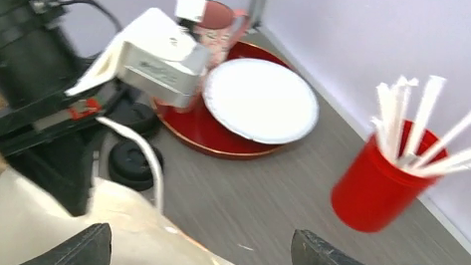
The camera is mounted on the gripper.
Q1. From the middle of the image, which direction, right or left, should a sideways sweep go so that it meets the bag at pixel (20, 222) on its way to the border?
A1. left

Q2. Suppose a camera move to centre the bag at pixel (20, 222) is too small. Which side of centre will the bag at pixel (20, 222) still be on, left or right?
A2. left

